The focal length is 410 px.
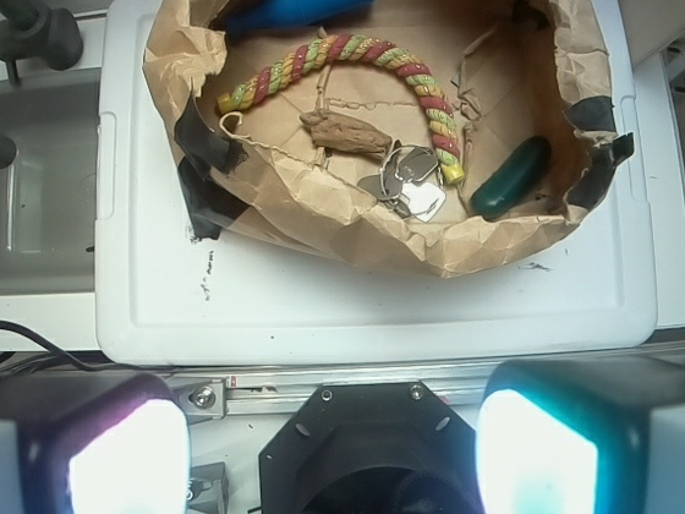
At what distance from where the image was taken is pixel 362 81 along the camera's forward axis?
293 millimetres

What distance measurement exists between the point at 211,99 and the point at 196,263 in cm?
12.0

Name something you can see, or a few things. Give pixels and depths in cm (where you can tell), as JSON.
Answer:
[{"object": "white lid", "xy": [376, 306], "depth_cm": 29.1}, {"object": "paper bowl", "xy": [313, 219]}, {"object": "wood chip", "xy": [346, 134], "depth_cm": 28.3}]

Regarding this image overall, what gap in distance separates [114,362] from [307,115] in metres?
0.24

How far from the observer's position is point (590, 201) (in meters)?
0.19

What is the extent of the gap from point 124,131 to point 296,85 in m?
0.14

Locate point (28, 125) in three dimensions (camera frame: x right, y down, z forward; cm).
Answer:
(-29.2, -12.3, 34.3)

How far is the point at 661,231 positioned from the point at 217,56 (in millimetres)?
340

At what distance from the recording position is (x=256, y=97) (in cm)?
28.6

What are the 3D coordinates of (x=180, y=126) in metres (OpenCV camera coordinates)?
(-0.075, -0.061, 0.183)

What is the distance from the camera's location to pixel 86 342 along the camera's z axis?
30.5 cm

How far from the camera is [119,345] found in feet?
0.94

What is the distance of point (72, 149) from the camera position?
1.120 ft

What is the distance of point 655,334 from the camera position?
30.5 centimetres

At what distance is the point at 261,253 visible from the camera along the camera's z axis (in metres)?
0.29
